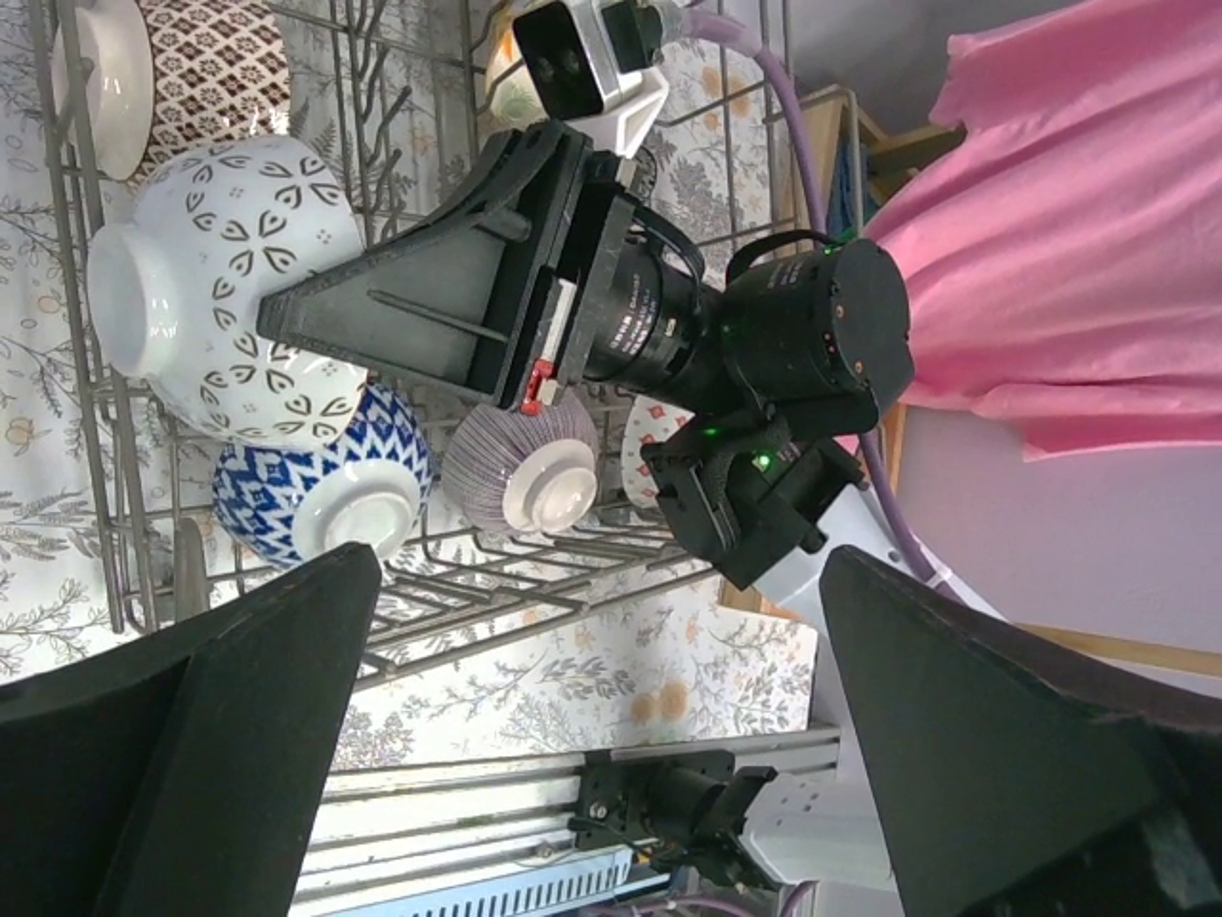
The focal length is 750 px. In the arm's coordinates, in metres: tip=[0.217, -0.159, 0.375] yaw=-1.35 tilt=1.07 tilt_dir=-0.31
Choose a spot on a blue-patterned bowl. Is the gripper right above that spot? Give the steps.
Blue-patterned bowl: at (291, 505)
Where the gripper would land: (167, 490)
Gap right in the picture ≈ 0.027 m
Gap up in the picture ≈ -0.003 m
Picture right, in the arm's axes = (cos(yaw), sin(yaw)) = (cos(-1.35), sin(-1.35)) = (0.219, -0.976)
Picture up, in the arm's axes = (-sin(yaw), cos(yaw)) = (0.976, 0.219)
Move = gap right × picture right + gap up × picture up = 0.027 × (0.219, -0.976) + (-0.003) × (0.976, 0.219) = (0.003, -0.027) m
Goal = tip + move = (0.217, -0.159) + (0.003, -0.027) = (0.220, -0.186) m
Distance to move = √(0.003² + (-0.027)²) = 0.027 m
Lined up (within 0.02 m)? 0.027 ≥ 0.02, so no
